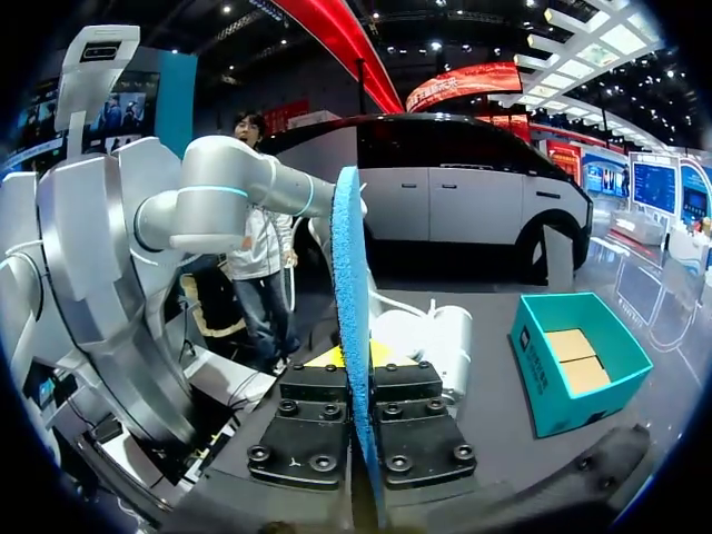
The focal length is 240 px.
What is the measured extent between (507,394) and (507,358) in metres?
0.130

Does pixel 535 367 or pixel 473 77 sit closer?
pixel 535 367

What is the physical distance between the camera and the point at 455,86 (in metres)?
4.276

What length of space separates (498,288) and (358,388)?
265.5 centimetres

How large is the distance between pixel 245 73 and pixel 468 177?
664.8 centimetres

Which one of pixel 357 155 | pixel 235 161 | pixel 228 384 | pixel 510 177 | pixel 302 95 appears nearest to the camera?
pixel 235 161

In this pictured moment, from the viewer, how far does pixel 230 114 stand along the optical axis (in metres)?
5.038

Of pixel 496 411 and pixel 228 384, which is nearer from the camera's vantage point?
pixel 496 411

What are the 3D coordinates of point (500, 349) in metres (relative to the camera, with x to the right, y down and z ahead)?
(0.391, 0.263, 0.544)

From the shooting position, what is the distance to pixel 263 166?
0.353m

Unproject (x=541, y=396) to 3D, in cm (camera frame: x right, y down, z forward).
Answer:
(37.0, 28.8, 31.3)

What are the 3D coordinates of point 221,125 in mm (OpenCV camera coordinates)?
(-3816, -3599, 4919)

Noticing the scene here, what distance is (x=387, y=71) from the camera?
4.668 m

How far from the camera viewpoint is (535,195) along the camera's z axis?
1.998 metres

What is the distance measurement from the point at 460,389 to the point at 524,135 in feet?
20.022

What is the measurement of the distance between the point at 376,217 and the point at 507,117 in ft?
15.104

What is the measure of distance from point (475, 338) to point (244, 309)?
1.234 meters

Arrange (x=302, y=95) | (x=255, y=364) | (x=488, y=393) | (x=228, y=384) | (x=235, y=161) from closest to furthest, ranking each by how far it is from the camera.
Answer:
(x=235, y=161) → (x=488, y=393) → (x=228, y=384) → (x=255, y=364) → (x=302, y=95)

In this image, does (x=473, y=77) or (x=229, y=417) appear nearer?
(x=229, y=417)

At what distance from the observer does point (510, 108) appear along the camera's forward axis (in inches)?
156.66

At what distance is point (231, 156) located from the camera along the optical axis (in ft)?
0.950

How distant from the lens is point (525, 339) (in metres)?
0.463

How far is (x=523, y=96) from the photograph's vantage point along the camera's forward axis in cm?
370.7
